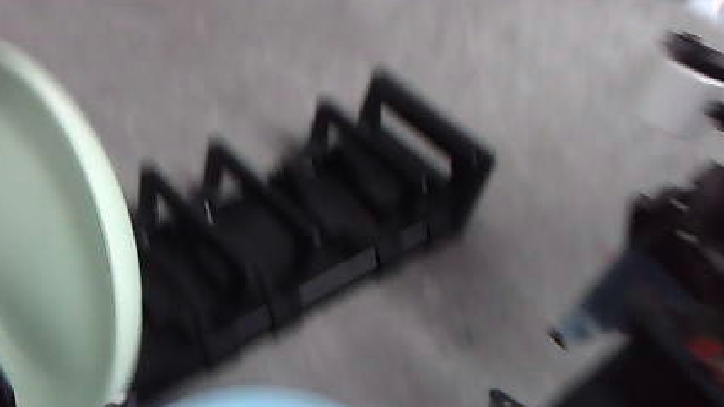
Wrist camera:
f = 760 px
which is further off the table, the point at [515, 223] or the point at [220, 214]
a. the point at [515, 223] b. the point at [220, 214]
b
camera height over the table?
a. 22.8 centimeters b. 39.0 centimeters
b
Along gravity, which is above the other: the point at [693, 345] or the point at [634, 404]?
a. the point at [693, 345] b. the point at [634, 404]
a
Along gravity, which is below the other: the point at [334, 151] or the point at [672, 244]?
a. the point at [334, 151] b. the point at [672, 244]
a
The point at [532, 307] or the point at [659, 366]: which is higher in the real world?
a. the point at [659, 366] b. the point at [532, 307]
a
